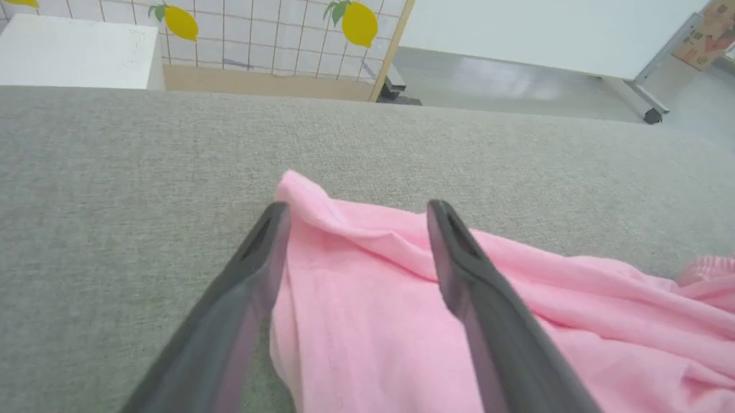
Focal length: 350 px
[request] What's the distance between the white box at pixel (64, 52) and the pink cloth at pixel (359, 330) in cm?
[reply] 64.3 centimeters
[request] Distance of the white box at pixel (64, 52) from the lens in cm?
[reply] 48.5 centimeters
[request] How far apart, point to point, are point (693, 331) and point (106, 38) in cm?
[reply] 76.2 centimeters
